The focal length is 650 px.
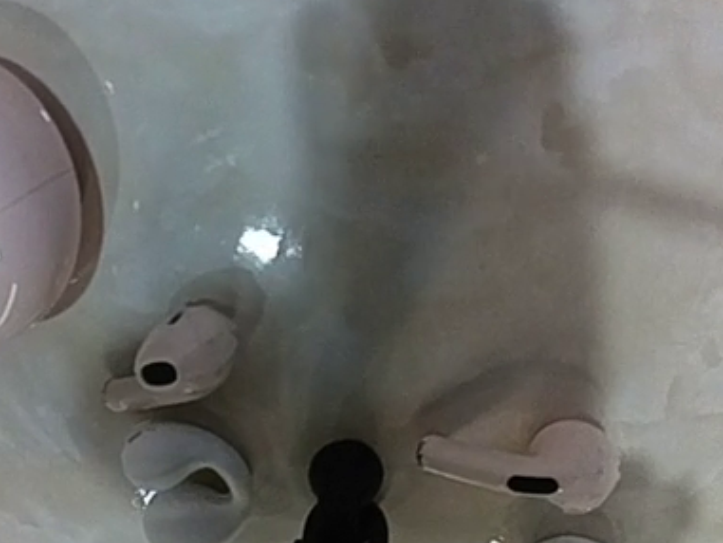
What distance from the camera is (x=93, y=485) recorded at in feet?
0.415

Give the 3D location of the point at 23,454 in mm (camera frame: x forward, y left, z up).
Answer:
(126, 74, -42)

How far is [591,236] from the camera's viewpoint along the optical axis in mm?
90

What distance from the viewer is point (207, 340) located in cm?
9.3

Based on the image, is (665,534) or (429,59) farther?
(665,534)

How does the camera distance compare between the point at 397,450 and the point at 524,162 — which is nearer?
the point at 524,162

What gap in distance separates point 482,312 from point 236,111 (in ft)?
0.154

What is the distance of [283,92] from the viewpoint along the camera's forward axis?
86 millimetres

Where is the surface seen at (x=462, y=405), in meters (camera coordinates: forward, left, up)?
(0.105, -0.017, -0.022)

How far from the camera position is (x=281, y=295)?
0.100 metres

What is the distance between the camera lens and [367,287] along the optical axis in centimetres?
9.7

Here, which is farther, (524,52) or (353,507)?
(353,507)

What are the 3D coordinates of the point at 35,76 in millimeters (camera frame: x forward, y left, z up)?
(89, 51, 30)

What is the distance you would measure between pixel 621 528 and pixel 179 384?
0.287 ft

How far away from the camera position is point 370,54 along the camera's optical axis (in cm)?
8.2

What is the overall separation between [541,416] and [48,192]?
0.278ft

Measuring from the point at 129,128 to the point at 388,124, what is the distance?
0.126ft

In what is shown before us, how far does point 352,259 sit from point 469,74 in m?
0.032

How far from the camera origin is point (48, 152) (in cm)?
8.4

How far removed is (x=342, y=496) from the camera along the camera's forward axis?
10.1cm

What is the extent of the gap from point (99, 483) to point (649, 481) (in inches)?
4.35
